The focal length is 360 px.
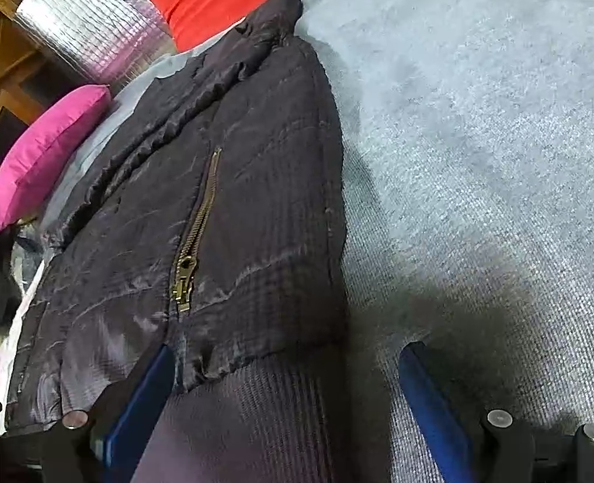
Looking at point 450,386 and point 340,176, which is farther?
point 340,176

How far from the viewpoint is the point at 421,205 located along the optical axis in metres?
0.145

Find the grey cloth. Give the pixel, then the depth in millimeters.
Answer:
[540,158], 119 millimeters

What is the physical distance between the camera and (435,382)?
8.5cm

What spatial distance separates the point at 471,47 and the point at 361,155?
0.339 ft

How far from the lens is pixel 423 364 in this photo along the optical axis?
94 millimetres

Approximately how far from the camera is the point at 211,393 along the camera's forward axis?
134 millimetres

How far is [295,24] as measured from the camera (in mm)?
392

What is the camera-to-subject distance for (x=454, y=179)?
5.55 inches

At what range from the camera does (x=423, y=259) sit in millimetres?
132

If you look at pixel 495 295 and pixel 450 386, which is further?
pixel 495 295

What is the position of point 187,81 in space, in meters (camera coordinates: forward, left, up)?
(0.384, 0.128, 0.191)

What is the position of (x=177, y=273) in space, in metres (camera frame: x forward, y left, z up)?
(0.191, 0.066, -0.018)

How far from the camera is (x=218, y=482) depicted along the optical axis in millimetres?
116

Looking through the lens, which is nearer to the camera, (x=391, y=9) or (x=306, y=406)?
(x=306, y=406)

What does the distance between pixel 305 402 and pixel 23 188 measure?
2.638ft

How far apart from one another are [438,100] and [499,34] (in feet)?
0.238

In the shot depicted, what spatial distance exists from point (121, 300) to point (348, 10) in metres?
0.352
